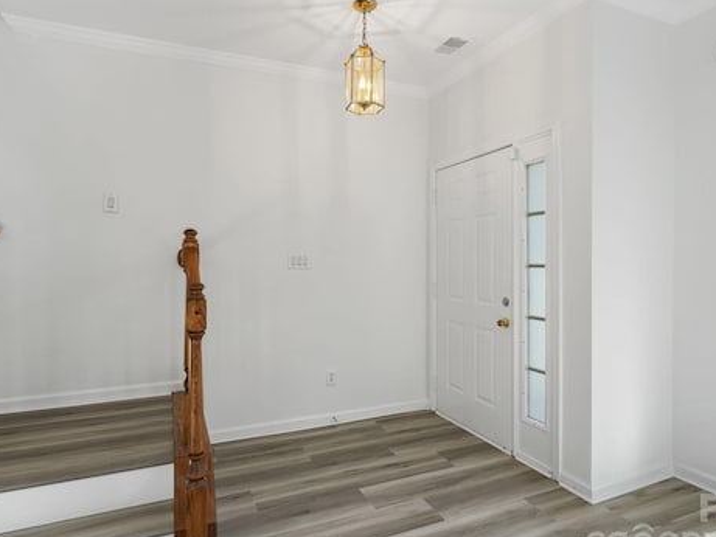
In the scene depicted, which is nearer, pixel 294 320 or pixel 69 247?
pixel 69 247

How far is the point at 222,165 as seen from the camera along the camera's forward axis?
10.7 feet

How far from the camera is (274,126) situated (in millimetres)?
3405

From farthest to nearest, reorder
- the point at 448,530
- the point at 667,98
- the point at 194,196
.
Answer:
the point at 194,196 → the point at 667,98 → the point at 448,530

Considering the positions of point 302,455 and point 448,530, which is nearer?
point 448,530

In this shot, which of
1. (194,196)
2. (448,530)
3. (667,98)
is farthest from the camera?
(194,196)

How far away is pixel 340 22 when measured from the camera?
2.79 meters

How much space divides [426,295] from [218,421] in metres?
1.90

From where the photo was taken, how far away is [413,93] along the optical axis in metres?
3.85

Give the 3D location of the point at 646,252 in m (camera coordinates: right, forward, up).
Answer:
(1.68, 2.67, 0.10)

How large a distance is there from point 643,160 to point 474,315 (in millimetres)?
1479

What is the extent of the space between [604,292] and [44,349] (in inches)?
130

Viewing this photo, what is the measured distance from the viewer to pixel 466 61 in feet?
11.0

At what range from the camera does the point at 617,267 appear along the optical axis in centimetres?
257

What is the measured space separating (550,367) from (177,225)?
2.56m

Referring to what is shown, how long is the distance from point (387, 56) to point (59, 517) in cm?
321

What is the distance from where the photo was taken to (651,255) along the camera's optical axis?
2683mm

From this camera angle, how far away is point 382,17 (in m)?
2.74

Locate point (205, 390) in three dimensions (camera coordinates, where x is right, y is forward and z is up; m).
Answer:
(-1.05, 3.25, -0.84)

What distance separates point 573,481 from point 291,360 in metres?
1.98

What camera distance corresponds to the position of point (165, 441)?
2334 mm

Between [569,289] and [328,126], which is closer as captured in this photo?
[569,289]

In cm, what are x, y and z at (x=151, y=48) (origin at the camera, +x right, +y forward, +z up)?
(-137, 306, 147)
